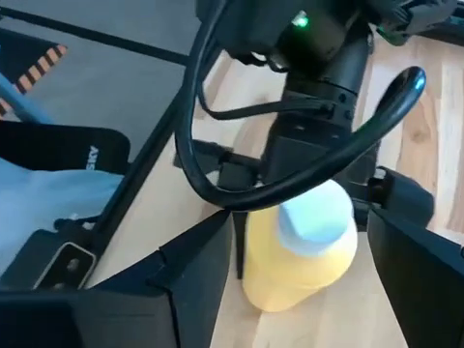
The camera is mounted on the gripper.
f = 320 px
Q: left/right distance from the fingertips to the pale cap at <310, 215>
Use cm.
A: 0.2 cm right
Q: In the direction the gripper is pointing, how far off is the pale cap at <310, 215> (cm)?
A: about 1.1 cm
